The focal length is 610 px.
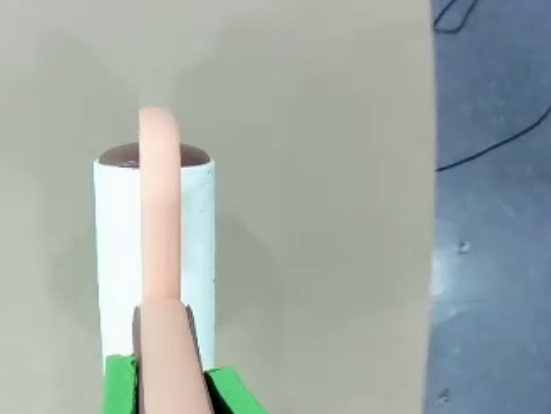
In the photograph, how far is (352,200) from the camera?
29.9cm

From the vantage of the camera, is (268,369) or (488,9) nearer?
(268,369)

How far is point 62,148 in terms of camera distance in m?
0.286

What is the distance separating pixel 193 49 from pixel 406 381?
0.671 ft

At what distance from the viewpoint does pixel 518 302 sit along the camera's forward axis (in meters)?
1.188

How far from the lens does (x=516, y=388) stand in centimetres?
121.5

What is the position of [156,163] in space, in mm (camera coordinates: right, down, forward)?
(-33, -13, 169)

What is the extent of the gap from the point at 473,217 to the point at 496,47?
334mm

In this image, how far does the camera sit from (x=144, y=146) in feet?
0.558

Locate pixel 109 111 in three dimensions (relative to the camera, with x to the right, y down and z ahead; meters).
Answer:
(-0.080, -0.047, 0.285)

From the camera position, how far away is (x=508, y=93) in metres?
1.128

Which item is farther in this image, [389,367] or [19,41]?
[389,367]

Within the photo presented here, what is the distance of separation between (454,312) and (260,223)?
3.205ft

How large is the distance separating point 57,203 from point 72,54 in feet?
0.247

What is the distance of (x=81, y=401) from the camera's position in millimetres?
304

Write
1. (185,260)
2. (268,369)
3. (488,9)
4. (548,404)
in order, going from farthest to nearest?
(548,404)
(488,9)
(268,369)
(185,260)

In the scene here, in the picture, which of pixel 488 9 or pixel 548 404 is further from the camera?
pixel 548 404

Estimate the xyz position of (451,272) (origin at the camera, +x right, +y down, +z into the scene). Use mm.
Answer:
(351, 125, 1167)

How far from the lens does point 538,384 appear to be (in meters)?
1.218

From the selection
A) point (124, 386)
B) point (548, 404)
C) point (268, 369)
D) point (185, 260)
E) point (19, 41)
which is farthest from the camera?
point (548, 404)

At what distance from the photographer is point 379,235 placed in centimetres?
30.3

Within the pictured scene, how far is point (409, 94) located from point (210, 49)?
0.328 feet

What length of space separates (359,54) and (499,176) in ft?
3.116
